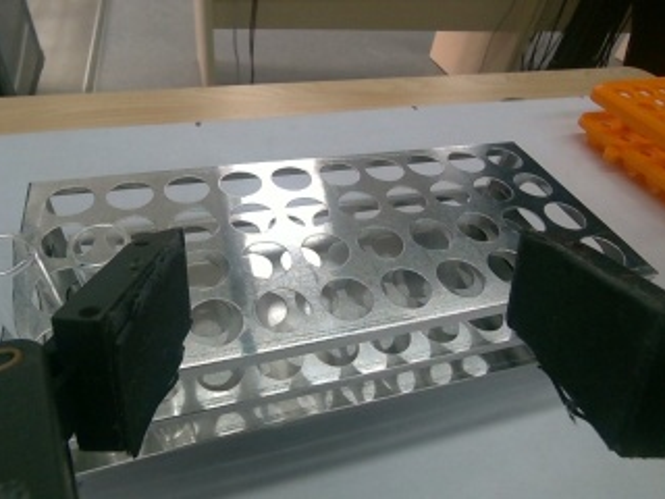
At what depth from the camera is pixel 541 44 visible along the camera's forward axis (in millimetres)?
1664

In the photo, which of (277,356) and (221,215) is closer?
(277,356)

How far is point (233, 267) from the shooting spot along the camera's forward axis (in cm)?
16.1

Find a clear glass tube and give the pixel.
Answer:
[3, 273]

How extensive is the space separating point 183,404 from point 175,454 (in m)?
0.045

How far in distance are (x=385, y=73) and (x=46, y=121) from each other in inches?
73.10

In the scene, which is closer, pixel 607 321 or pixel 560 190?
pixel 607 321

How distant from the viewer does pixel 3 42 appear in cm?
126.3

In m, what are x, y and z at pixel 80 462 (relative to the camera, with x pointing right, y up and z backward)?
(-0.092, -0.078, -0.158)

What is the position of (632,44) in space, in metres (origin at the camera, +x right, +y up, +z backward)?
(0.827, 0.566, -1.295)

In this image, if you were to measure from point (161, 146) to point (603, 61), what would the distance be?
4.858 feet

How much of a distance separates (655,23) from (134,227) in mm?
1517

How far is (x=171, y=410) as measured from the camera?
0.152 m

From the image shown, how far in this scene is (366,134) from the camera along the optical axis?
38.4 centimetres

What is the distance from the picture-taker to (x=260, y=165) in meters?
0.209

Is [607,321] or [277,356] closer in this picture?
[607,321]

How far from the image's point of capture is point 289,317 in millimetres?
152

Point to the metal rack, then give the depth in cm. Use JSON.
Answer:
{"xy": [331, 260], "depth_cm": 17.1}

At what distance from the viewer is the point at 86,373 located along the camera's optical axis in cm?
6.3
